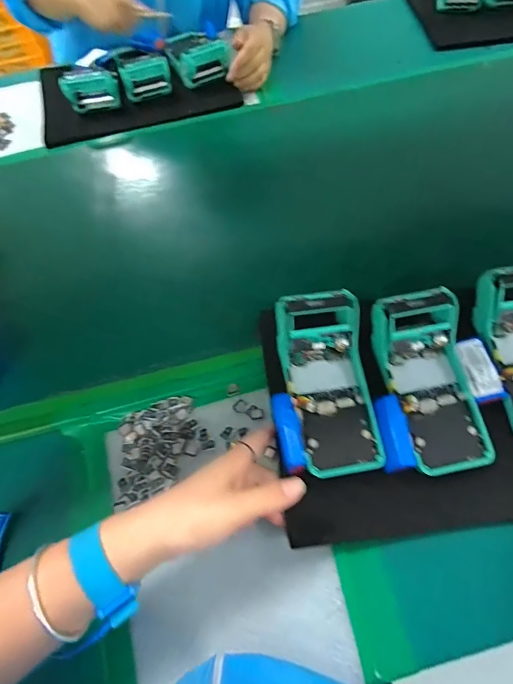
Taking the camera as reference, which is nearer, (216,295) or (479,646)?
(479,646)

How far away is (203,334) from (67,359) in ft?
1.029

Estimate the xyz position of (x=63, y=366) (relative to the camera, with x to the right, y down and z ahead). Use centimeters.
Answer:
(-34.6, 4.5, 69.9)

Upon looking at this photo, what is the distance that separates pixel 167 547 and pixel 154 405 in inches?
7.42

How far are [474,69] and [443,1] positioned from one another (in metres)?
0.207

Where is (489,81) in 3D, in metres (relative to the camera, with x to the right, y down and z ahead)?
(0.412, -0.459, 0.691)

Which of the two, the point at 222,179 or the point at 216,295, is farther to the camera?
the point at 216,295

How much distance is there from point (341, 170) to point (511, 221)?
0.360 metres

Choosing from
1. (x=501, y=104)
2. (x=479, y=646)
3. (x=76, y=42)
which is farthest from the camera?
(x=76, y=42)

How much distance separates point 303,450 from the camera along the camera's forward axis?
1.144 feet

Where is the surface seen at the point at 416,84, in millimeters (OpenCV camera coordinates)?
(300, -479, 731)

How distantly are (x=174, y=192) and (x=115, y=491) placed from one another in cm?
60.4

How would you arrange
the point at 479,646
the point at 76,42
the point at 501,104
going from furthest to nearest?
the point at 76,42
the point at 501,104
the point at 479,646

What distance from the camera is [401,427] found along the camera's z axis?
1.181ft

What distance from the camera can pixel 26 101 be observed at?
2.399 feet

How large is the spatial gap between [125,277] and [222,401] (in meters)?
0.455

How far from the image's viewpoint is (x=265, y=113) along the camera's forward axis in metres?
0.773

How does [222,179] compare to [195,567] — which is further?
[222,179]

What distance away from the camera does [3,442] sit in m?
0.431

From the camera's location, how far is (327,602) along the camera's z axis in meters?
0.327

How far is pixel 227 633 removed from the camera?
13.09 inches

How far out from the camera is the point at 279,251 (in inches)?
37.31

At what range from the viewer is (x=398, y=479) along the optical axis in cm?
36.6
